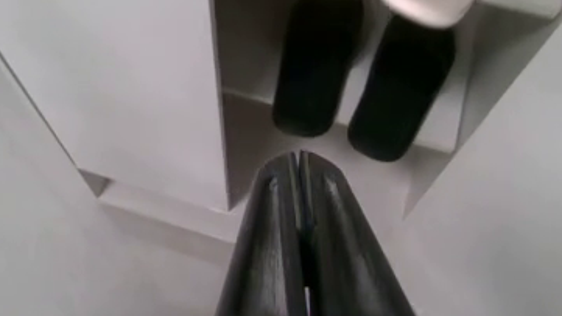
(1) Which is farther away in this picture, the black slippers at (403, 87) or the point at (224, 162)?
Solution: Given the black slippers at (403, 87) and the point at (224, 162), the farther one from the lens is the point at (224, 162).
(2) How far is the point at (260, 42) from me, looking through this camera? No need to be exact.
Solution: Looking through the camera, the point at (260, 42) is about 70cm away.
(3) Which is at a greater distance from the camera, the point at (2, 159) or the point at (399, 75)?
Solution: Of the pair the point at (2, 159) and the point at (399, 75), the one farther out is the point at (2, 159).
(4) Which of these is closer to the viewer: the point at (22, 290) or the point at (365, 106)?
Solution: In the comparison between the point at (22, 290) and the point at (365, 106), the closer to the camera is the point at (365, 106).
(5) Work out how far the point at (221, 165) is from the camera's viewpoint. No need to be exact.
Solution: The camera's distance to the point at (221, 165) comes out to 73cm.
